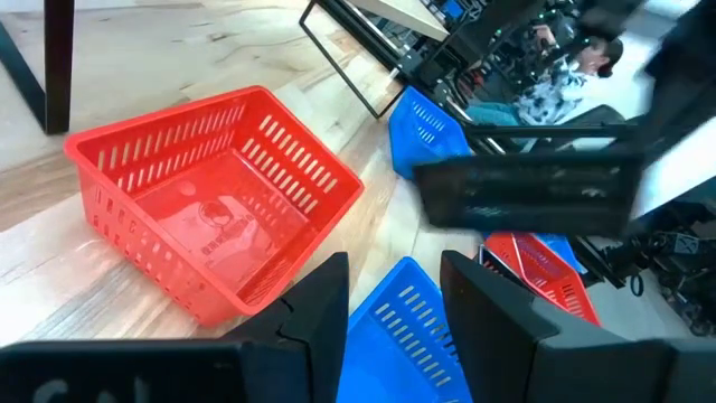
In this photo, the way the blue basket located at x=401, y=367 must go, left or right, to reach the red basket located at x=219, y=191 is left.
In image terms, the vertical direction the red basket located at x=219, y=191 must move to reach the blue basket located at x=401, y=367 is down.
